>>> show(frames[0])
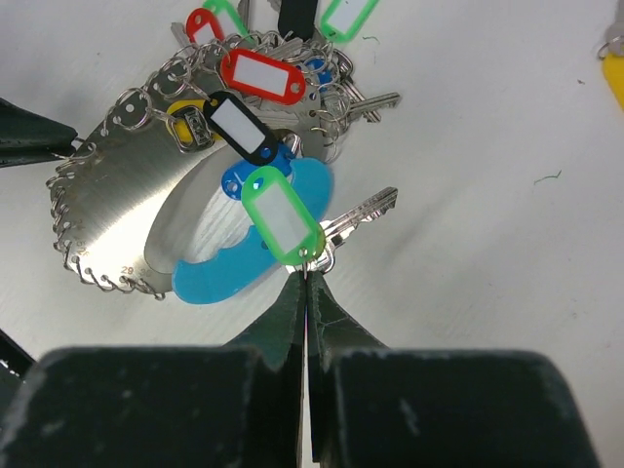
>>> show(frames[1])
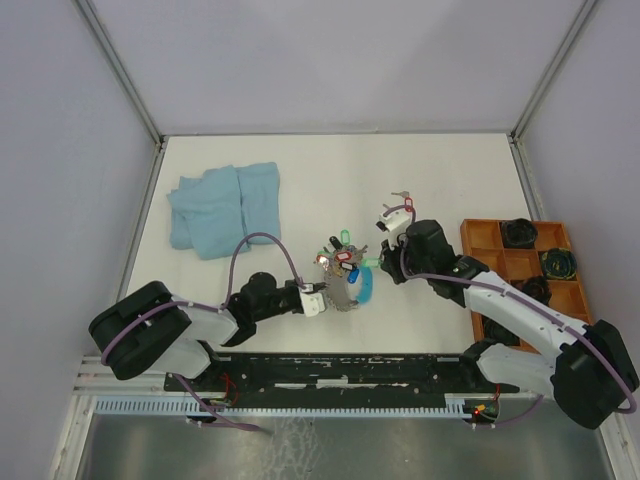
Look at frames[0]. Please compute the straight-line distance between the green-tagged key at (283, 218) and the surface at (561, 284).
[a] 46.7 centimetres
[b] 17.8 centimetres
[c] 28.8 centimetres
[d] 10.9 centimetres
b
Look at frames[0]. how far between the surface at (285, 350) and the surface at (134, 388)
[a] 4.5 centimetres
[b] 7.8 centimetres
a
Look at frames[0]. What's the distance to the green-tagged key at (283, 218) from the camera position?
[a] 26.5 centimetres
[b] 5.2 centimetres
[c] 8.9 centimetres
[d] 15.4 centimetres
d
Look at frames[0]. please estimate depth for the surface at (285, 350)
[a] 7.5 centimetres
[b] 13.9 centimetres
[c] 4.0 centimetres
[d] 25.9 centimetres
a
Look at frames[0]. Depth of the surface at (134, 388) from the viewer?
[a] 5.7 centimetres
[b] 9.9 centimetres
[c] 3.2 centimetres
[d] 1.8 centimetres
c
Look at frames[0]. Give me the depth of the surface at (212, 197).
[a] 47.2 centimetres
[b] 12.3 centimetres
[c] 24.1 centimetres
c
